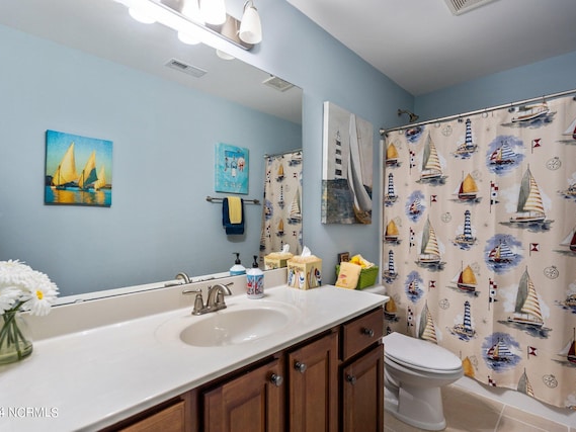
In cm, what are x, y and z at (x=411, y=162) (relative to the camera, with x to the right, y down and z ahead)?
(93, -40, 219)

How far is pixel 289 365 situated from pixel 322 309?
0.33m

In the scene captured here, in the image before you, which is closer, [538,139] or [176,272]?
[176,272]

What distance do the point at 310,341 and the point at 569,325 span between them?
1624 mm

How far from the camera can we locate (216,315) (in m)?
1.16

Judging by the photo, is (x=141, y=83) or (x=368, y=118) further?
(x=368, y=118)

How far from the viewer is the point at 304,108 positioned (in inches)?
67.0

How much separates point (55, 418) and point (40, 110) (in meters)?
0.84

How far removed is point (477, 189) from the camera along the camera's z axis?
1.92 meters

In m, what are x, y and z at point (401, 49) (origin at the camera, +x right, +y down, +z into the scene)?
(0.78, -1.15, 2.02)

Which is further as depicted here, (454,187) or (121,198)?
(454,187)

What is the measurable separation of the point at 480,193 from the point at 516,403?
4.40 feet

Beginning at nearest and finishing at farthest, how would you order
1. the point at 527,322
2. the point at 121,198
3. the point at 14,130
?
the point at 14,130, the point at 121,198, the point at 527,322

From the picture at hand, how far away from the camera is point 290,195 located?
5.39 ft

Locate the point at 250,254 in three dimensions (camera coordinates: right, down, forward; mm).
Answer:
(-188, 193, 1480)

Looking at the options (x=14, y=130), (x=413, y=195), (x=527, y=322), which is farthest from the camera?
(x=413, y=195)

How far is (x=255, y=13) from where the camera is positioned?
131 centimetres

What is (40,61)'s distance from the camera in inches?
35.4

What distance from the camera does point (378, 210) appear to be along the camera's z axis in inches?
91.2

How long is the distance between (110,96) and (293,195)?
947mm

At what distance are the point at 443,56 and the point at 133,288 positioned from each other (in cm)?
243

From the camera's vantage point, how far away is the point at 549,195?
168 centimetres

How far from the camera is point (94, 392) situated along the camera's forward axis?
0.63m
